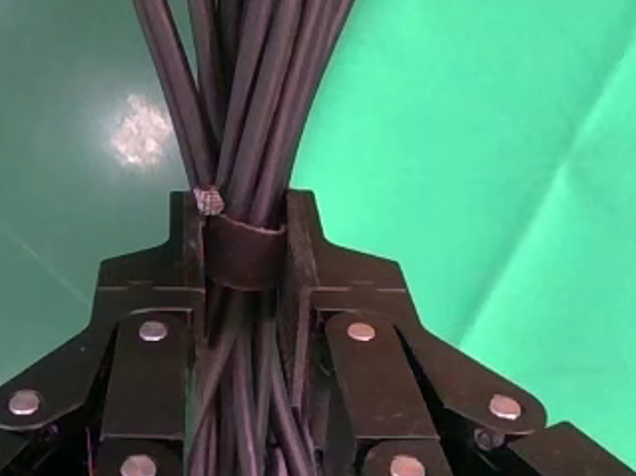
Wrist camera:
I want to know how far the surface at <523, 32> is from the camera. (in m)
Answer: The surface at <523, 32> sits about 0.379 metres away.
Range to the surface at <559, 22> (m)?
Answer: Approximately 0.372 metres.
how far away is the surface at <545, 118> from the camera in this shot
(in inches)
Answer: The camera is 14.8 inches from the surface at <545, 118>.
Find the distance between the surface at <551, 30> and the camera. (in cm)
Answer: Depth: 37.3 centimetres.
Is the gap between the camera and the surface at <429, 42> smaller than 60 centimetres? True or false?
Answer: true
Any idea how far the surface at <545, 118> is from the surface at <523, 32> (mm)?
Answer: Just about 38 millimetres.
